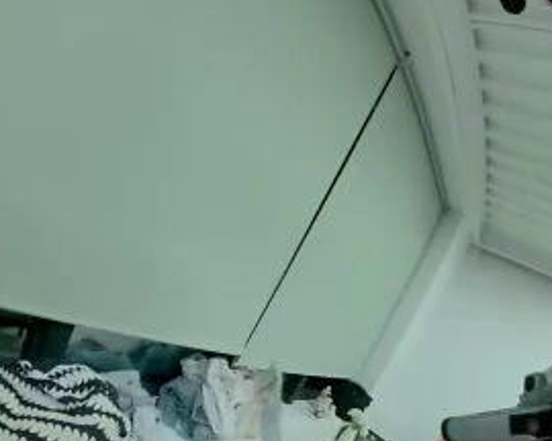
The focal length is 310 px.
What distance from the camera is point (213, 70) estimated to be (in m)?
0.958

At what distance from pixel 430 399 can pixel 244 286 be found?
118.23 inches

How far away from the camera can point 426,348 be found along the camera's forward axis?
10.414 feet

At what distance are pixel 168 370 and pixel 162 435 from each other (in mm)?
380

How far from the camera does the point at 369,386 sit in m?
2.518

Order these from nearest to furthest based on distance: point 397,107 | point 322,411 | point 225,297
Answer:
point 225,297
point 397,107
point 322,411

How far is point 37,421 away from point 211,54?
40.98 inches

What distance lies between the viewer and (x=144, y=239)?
3.018 ft

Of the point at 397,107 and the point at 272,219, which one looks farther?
the point at 397,107

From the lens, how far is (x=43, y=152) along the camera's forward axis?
2.225 feet

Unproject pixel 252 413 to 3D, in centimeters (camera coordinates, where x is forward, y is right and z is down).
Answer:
(121.4, -10.7, 86.9)

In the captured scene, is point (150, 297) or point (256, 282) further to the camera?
point (256, 282)

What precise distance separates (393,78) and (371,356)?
227.9 centimetres

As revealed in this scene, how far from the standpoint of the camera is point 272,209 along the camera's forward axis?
50.72 inches

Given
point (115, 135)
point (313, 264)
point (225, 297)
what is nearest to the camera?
point (115, 135)

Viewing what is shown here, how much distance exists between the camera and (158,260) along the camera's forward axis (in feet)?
3.182

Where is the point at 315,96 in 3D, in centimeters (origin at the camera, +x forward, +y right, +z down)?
(130.1, 16.2, -51.6)

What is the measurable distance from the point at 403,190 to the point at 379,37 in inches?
40.38

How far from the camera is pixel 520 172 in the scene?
2316 millimetres

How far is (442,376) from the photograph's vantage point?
2.952 m

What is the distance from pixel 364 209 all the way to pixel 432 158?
0.970 m

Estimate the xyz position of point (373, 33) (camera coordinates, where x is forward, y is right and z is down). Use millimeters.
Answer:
(1458, 461, -929)

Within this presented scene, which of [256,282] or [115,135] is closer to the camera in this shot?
[115,135]
